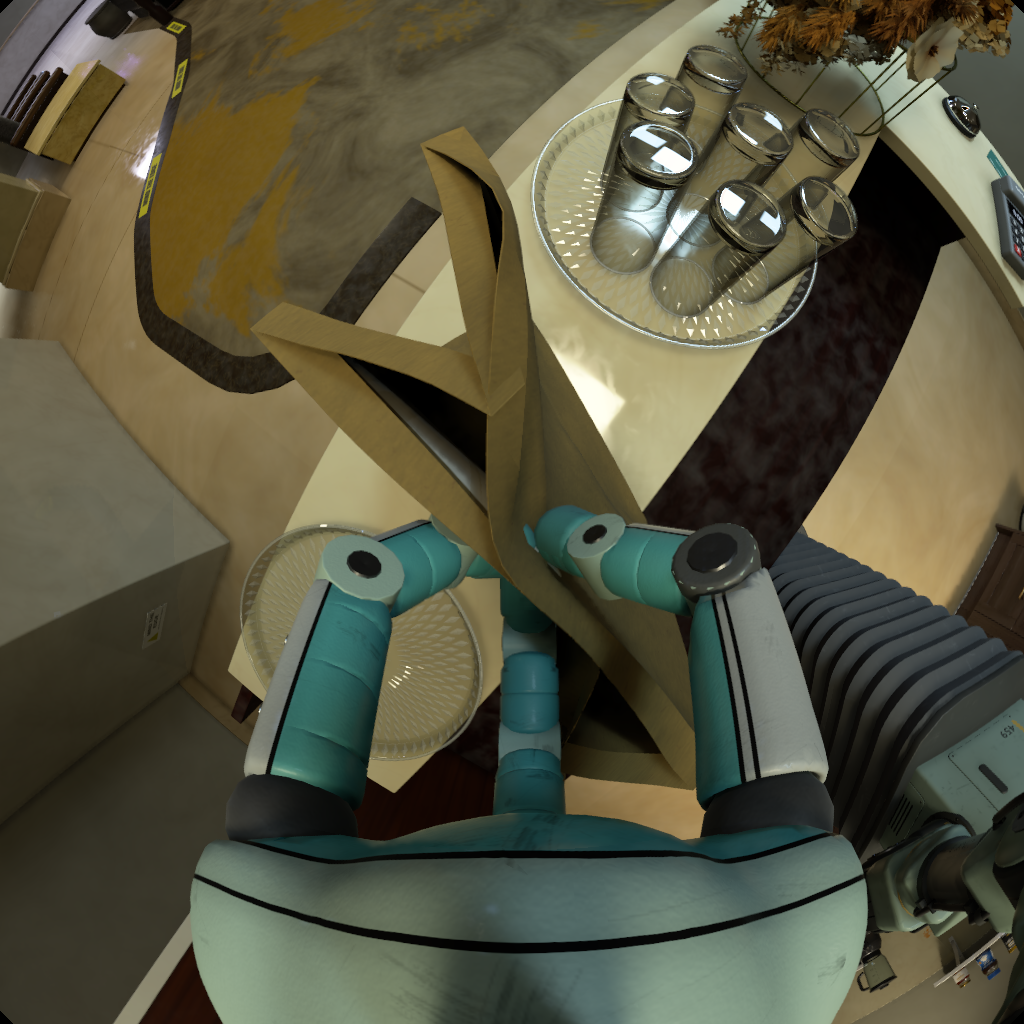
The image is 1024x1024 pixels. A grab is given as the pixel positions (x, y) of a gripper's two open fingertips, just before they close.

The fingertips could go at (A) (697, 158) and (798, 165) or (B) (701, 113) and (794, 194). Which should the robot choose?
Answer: A

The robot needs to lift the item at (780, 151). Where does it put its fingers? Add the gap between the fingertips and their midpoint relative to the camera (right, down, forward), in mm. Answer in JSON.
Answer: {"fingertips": [[704, 122], [786, 179]], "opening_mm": 72, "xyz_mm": [168, -260, 199]}

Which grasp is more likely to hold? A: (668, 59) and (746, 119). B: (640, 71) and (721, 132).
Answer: A

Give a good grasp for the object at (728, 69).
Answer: [[666, 68], [746, 105]]

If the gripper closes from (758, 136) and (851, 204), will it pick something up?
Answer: No

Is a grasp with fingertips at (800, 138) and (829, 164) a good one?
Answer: No

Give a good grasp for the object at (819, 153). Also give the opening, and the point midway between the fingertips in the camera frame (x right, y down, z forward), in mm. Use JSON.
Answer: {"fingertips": [[780, 120], [848, 184]], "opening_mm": 72, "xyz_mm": [235, -279, 189]}

